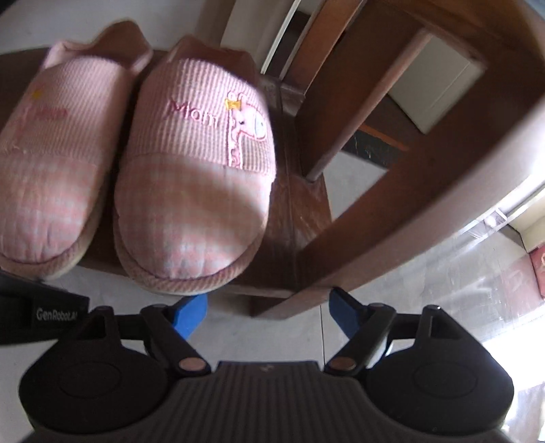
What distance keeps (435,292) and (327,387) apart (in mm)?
537

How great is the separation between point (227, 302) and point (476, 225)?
0.95 metres

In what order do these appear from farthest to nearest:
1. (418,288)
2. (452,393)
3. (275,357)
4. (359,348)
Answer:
(418,288)
(275,357)
(359,348)
(452,393)

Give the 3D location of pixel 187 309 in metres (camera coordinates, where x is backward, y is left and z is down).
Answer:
(-0.111, 0.040, 0.035)

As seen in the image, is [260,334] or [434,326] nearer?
[434,326]

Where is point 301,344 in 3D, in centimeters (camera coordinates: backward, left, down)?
(-29.5, -3.4, 13.6)

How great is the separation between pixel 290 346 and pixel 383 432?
0.900 feet

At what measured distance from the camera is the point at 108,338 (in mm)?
60

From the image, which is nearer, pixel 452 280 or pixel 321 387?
pixel 321 387

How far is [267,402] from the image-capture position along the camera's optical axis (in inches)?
1.70

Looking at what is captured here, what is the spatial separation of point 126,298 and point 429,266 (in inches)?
22.09

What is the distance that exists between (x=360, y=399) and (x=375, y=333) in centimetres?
3.5

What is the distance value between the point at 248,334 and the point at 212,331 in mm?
41

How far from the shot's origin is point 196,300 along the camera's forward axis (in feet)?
0.39

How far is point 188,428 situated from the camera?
0.04 m

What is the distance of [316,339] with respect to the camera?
30.6 cm

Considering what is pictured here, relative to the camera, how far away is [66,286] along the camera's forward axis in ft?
0.69

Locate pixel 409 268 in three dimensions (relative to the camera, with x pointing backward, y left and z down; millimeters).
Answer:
(-450, -268, 66)

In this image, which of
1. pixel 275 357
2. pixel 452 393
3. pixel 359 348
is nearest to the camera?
pixel 452 393

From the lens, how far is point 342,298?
0.416ft

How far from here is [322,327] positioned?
31.8cm

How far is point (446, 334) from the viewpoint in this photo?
0.07m

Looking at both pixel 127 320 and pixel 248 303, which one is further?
pixel 248 303
